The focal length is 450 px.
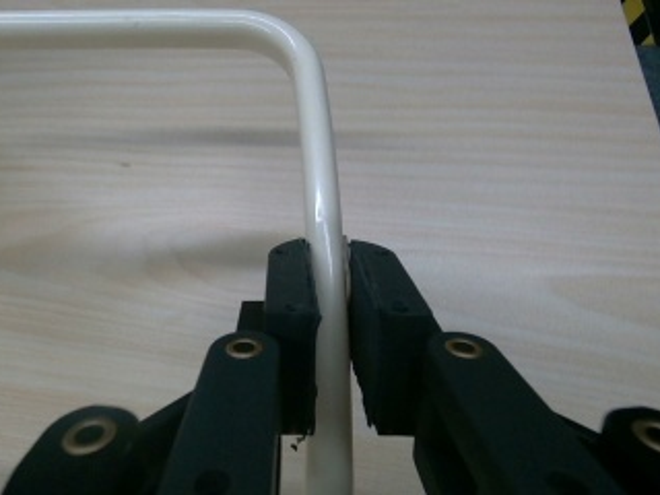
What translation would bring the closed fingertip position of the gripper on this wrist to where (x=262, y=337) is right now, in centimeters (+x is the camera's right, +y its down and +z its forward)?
(-1.0, 0.8, -4.0)

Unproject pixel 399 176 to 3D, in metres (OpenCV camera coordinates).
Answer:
(0.031, -0.033, 0.210)

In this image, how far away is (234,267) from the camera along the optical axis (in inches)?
7.47

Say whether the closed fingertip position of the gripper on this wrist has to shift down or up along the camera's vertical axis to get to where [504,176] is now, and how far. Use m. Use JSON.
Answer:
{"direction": "up", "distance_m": 0.038}

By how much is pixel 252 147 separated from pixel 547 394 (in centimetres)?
16.3

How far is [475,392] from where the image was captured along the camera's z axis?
63mm

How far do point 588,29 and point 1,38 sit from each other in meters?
0.275

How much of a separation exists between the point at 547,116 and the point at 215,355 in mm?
214

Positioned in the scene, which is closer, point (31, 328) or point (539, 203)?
point (31, 328)

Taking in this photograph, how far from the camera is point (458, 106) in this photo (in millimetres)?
230

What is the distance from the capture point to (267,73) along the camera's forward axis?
0.803ft

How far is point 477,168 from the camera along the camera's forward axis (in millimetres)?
211

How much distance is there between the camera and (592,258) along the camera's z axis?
19.0 centimetres

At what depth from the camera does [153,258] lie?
0.192 metres

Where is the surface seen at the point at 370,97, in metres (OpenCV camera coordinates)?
(0.020, -0.077, 0.234)

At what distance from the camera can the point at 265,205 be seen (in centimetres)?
20.4

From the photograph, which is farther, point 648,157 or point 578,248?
point 648,157

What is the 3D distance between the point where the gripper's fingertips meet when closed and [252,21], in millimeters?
85

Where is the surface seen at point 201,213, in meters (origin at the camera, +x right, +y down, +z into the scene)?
(-0.060, -0.016, 0.202)

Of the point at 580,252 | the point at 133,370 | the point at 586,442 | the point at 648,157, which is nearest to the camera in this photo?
the point at 586,442

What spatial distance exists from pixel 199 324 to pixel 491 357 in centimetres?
13.3

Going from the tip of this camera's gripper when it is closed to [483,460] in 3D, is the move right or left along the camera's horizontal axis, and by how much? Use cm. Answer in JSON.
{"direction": "right", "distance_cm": 1.9}

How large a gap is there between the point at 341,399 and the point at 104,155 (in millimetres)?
193

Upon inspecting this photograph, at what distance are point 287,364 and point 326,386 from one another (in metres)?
0.016

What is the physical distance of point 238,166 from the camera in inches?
8.46

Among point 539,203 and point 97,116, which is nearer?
point 539,203

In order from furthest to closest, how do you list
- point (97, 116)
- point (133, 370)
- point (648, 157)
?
point (97, 116) → point (648, 157) → point (133, 370)
